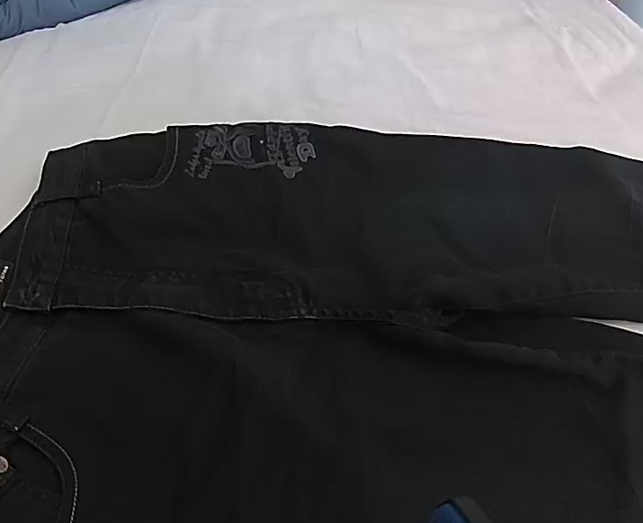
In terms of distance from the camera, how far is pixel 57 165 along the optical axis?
16.21 inches

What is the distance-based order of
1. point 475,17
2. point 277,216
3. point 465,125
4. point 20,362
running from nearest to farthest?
point 20,362 → point 277,216 → point 465,125 → point 475,17

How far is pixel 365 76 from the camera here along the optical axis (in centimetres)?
59.7

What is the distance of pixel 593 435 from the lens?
0.26 metres

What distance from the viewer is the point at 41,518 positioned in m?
0.20

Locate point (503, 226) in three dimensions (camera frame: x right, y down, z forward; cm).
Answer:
(12.7, -2.7, 37.5)

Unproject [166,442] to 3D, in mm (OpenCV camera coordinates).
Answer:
(-73, 86, 250)

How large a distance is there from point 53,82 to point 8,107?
70 mm

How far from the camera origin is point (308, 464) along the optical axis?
248mm

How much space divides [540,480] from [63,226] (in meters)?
0.33

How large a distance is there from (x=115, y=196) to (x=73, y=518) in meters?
0.24

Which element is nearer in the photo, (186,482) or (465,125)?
(186,482)

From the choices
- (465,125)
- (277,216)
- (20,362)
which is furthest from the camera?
(465,125)

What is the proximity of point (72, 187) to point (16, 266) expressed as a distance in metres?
0.09

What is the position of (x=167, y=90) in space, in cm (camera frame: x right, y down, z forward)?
(-15.9, -19.0, 57.3)

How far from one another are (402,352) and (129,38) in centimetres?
62.0

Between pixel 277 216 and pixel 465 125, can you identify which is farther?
pixel 465 125

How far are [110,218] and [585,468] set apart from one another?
1.084ft

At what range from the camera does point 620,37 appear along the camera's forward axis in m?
0.81

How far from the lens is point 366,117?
529mm

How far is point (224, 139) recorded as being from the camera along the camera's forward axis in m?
0.44

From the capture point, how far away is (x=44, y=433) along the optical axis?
9.39 inches
